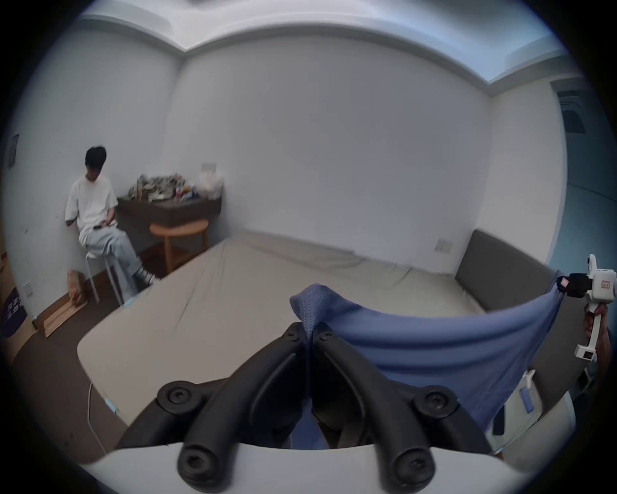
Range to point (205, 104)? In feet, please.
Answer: ~4.0 ft
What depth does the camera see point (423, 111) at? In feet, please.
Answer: ~3.2 ft
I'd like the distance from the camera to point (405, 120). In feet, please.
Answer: ~3.5 ft
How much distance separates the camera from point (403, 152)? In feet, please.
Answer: ~3.8 ft
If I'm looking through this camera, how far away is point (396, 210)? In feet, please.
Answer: ~4.3 ft
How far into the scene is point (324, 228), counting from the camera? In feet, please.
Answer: ~4.8 ft
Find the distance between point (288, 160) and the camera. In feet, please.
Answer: ~4.3 ft
